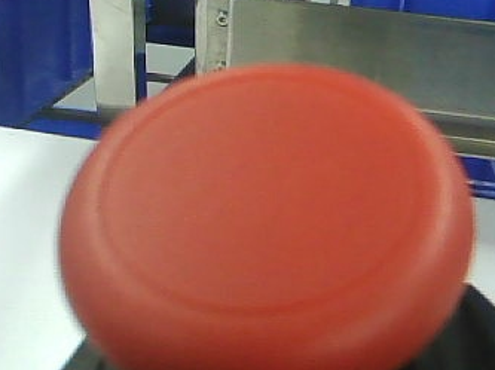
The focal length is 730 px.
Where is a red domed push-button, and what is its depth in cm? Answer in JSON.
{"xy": [266, 234], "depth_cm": 7.3}
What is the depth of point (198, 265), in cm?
7.1
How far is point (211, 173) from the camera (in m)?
0.079
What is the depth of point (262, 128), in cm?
8.4
